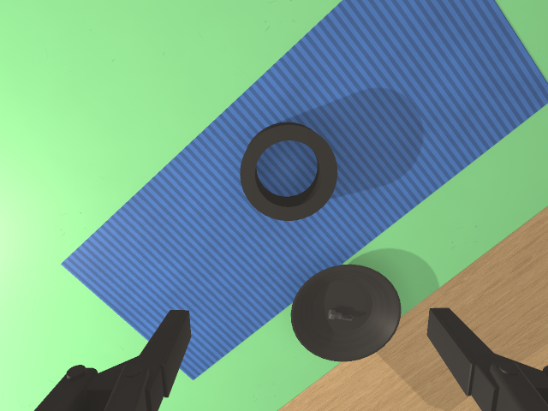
The straight-line distance between the bolt located at (338,315) and the spot at pixel (407,181) is 20 cm.
The straight-line distance between the plate located at (349,299) and the spot at pixel (428,47) is 33 cm.
The straight-line distance between the spot at pixel (473,163) and the spot at pixel (354,53) is 20 cm.
The straight-line distance between the spot at pixel (437,408) and the spot at pixel (211,338) is 123 cm.
